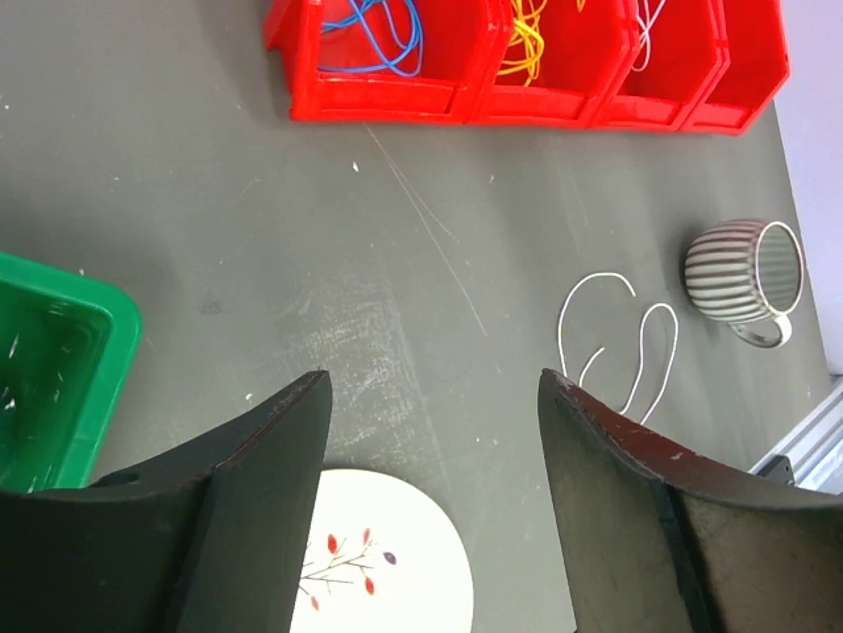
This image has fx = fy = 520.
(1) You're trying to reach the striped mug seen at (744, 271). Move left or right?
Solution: right
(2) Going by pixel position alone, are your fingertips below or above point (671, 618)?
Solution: above
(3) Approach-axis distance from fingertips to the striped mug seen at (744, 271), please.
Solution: 245 mm
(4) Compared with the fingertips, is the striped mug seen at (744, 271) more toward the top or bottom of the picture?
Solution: top
